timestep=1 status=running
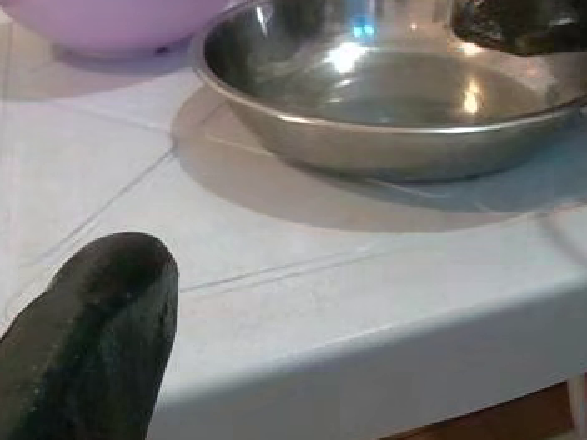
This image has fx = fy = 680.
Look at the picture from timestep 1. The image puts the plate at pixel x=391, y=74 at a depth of 29 centimeters.
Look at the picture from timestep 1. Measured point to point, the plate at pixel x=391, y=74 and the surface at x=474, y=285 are 14 centimeters apart.
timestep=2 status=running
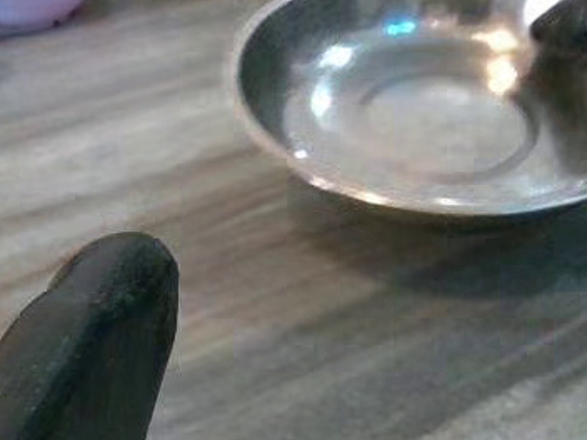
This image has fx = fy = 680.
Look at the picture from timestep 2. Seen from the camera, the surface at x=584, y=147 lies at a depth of 25 centimeters.
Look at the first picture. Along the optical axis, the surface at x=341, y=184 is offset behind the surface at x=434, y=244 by 3 centimeters.
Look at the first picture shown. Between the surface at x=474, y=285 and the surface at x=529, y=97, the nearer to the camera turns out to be the surface at x=474, y=285.
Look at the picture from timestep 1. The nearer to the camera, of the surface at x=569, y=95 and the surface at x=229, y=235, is the surface at x=229, y=235.
